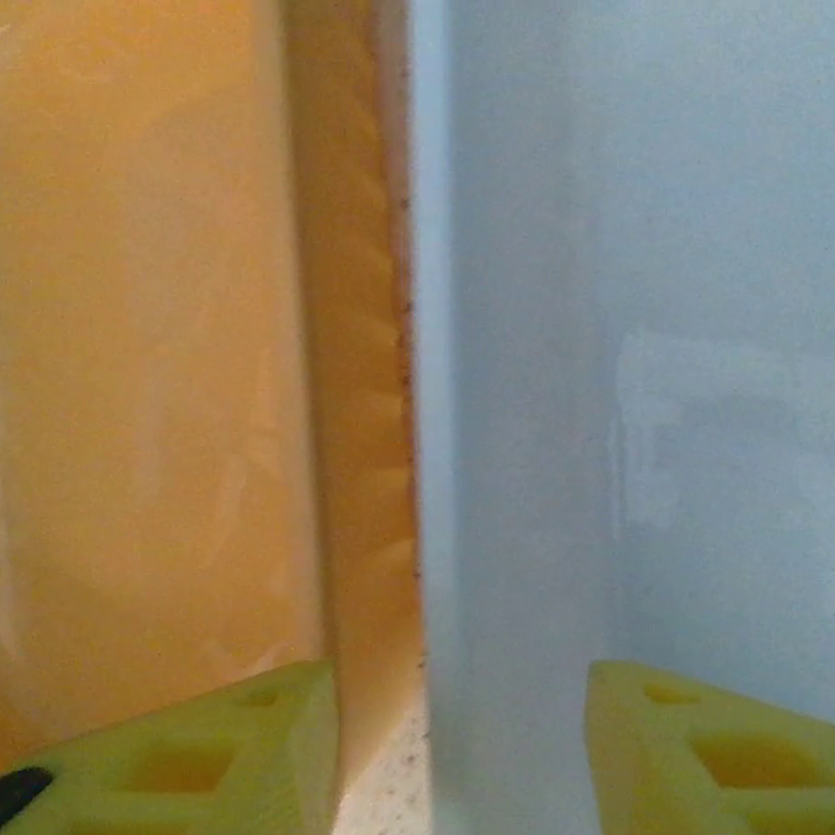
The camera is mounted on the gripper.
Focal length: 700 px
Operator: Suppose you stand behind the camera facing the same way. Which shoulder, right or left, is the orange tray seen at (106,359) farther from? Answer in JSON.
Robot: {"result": "right"}
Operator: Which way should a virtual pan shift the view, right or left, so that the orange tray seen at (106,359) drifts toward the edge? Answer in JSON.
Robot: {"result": "right"}
